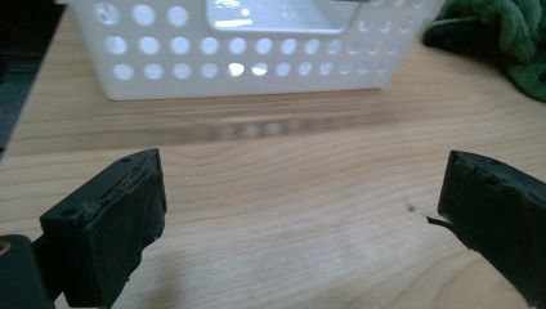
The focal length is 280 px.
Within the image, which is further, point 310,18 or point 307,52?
point 310,18

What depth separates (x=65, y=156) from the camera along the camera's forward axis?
13.3 cm

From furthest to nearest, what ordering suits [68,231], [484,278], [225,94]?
[225,94] > [484,278] > [68,231]

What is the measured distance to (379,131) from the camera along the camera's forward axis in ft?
0.60

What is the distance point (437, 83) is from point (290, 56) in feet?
0.49

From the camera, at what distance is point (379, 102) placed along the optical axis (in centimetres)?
20.6

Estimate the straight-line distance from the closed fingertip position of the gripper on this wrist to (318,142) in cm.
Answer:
5.9

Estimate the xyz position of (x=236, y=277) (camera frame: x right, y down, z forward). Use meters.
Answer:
(-0.015, 0.049, 0.111)

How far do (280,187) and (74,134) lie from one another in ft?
0.36

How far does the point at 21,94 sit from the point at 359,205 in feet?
4.38

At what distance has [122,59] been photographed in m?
0.14

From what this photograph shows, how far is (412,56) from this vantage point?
266 mm

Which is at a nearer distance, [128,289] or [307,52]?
[128,289]

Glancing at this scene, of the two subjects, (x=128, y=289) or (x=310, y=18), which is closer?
(x=128, y=289)

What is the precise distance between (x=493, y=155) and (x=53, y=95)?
278 mm

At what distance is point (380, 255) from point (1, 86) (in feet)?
4.67

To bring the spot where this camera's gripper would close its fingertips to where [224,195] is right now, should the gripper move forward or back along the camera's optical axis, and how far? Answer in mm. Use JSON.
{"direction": "forward", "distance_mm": 22}

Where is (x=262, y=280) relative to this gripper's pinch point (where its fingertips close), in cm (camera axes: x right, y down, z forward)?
(-1.4, 4.8, 0.0)

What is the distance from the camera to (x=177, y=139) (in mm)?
151

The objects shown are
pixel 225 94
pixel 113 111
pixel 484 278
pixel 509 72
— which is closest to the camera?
pixel 484 278

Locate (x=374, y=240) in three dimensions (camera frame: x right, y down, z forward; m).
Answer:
(0.048, 0.040, 0.131)

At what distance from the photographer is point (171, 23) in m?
0.14

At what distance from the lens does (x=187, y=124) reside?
159mm

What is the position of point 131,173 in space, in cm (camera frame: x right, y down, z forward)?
(-3.6, 0.5, 7.1)

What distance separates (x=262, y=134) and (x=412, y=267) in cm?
10.1

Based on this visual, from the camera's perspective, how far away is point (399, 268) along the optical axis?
0.12 metres

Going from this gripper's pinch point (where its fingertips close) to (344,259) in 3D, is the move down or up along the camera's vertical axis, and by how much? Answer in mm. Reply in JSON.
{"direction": "down", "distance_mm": 44}
